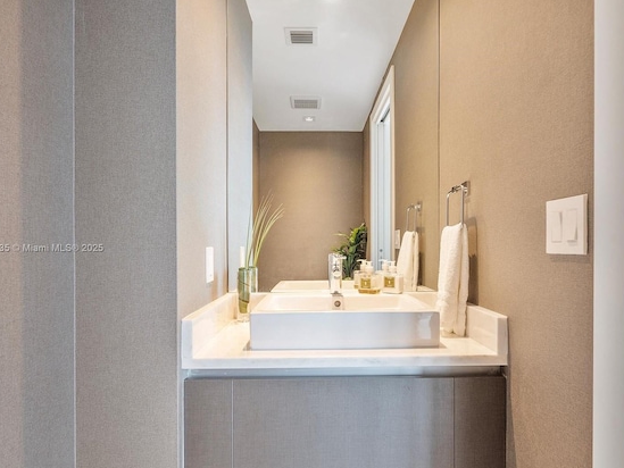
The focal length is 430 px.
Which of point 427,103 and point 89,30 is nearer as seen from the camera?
point 89,30

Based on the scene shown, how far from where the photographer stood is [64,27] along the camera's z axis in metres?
1.02

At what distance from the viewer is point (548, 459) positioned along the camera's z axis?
0.87 meters

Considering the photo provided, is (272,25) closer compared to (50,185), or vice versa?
(50,185)

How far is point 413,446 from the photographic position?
3.47ft

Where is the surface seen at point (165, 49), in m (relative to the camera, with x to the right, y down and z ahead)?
(-0.34, -0.43, 1.04)

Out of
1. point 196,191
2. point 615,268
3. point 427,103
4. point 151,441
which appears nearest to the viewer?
point 615,268

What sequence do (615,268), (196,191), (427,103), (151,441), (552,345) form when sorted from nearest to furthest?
(615,268) → (552,345) → (151,441) → (196,191) → (427,103)

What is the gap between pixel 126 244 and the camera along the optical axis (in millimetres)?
1026

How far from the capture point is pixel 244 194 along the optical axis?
170 centimetres

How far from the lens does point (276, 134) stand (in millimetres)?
1763

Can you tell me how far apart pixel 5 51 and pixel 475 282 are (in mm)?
1268

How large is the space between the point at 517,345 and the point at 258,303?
0.91 metres

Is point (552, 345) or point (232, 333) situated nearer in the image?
point (552, 345)

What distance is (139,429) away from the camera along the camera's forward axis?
40.0 inches

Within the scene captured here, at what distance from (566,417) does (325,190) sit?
1130mm

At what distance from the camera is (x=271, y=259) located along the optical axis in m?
1.70

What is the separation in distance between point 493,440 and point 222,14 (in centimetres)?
154

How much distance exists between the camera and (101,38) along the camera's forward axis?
1046 mm

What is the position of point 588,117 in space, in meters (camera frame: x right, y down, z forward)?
(0.49, -0.20, 0.76)

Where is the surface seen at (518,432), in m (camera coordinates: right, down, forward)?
(0.49, 0.47, 1.00)

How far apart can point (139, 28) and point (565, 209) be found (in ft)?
3.32

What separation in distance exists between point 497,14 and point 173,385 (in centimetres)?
123
